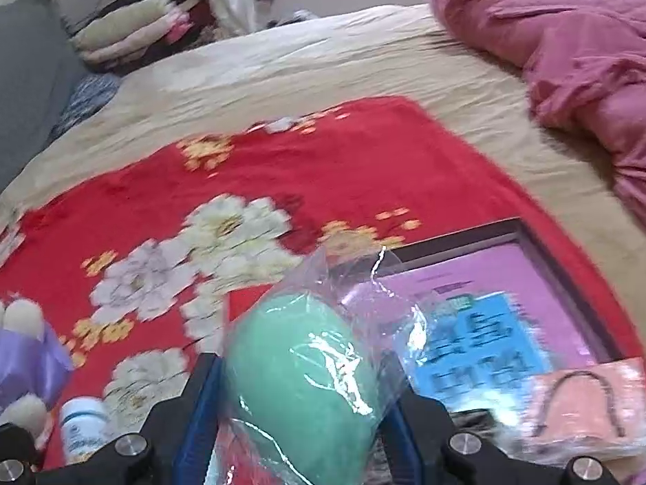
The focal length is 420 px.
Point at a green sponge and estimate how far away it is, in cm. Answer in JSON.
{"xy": [302, 382], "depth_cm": 9.4}
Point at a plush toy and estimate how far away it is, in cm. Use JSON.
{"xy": [23, 317], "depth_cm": 14.3}
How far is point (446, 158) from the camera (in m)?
0.567
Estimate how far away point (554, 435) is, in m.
0.222
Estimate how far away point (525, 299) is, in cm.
35.6
